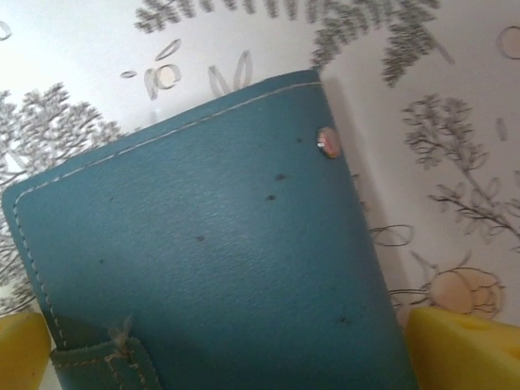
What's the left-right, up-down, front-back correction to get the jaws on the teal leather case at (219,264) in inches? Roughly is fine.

Left by 0 inches, up by 1 inch and back by 0 inches

